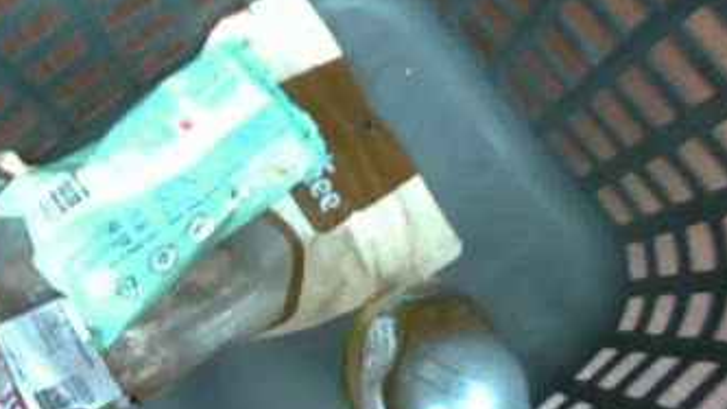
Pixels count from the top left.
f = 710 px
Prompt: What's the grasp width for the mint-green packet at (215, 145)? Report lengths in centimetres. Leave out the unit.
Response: 6.4

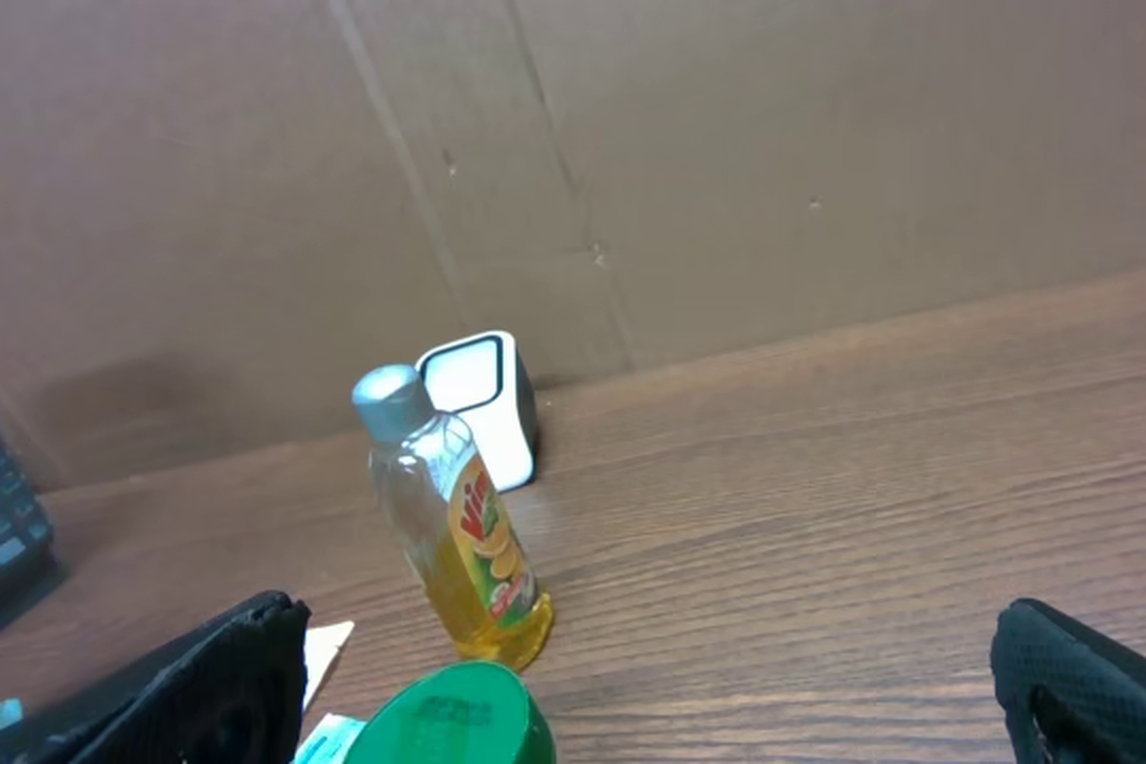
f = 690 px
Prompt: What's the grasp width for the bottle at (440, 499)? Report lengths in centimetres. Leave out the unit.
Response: 4.8

